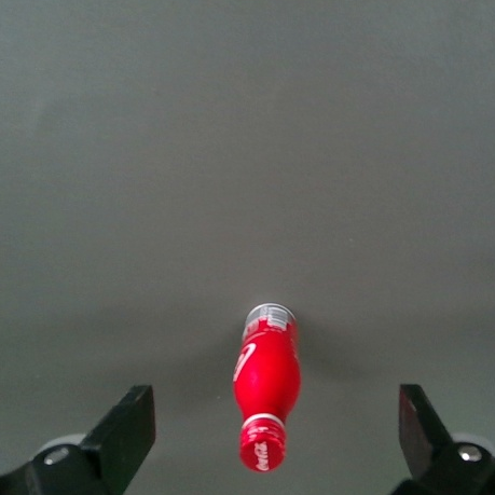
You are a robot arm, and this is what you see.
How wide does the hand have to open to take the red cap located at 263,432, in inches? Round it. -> 1
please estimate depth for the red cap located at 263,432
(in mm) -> 250
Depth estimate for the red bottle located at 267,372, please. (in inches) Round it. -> 12
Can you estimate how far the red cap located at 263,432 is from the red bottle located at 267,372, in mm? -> 57
